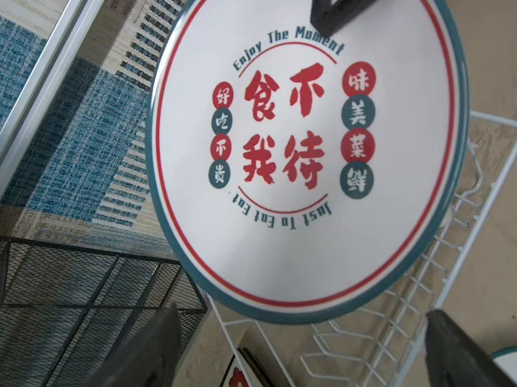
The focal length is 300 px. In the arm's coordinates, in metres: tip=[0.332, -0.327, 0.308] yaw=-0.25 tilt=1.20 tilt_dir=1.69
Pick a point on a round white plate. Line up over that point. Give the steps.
Round white plate: at (307, 127)
Where the gripper would land: (516, 354)
Offset right in the image ≈ -0.016 m
Offset up in the image ≈ 0.098 m
Image right, in the arm's axes = (cos(yaw), sin(yaw)) = (cos(-0.25), sin(-0.25)) = (0.969, -0.247)
Image up, in the arm's axes = (-sin(yaw), cos(yaw)) = (0.247, 0.969)
Move = offset right × image right + offset up × image up = -0.016 × (0.969, -0.247) + 0.098 × (0.247, 0.969) = (0.009, 0.099) m
New position = tip + move = (0.332, -0.327) + (0.009, 0.099) = (0.341, -0.228) m
Distance to move = √(0.009² + 0.099²) = 0.099 m
Already lined up (within 0.02 m)? 0.099 ≥ 0.02, so no
